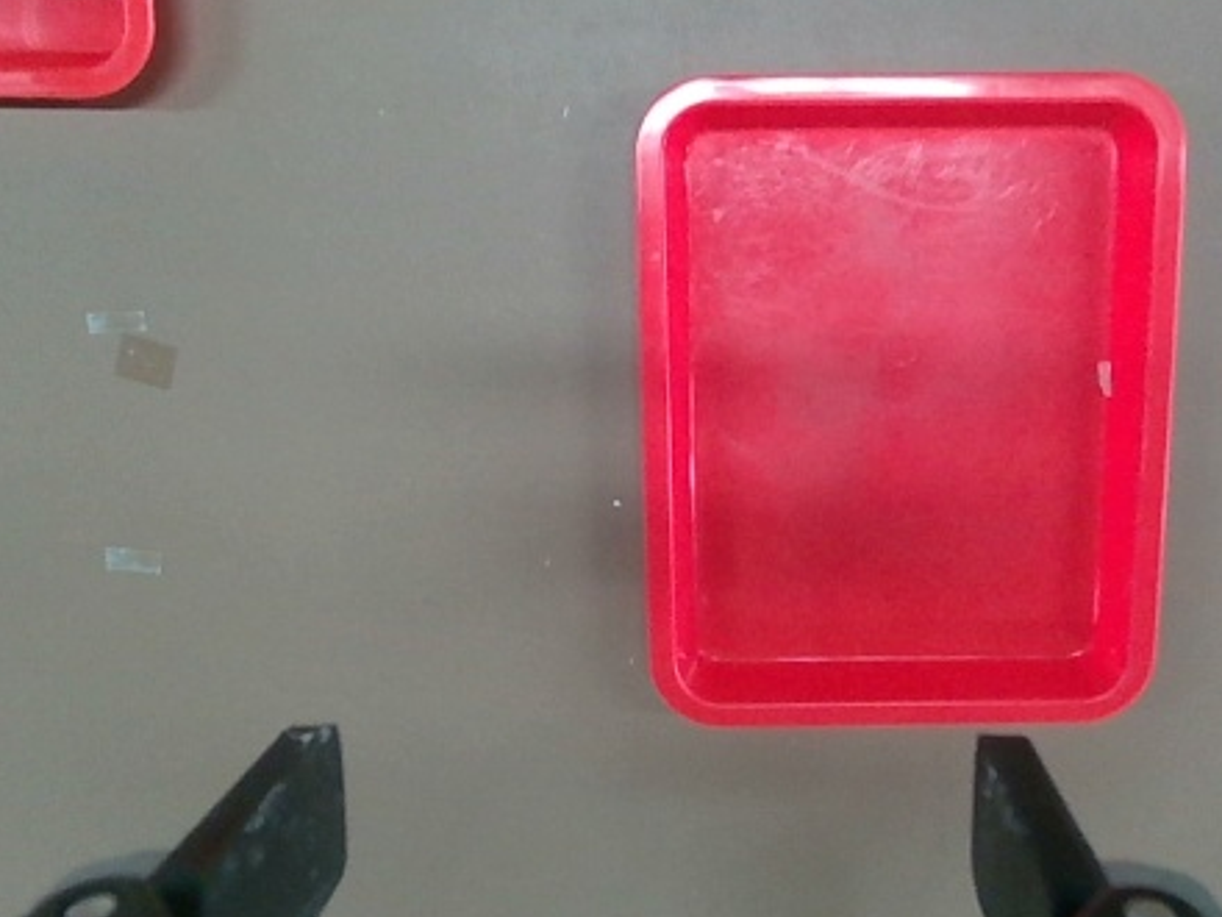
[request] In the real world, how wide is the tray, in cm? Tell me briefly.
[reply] Somewhere near 27 cm.
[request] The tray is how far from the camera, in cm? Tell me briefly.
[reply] 56 cm or so.
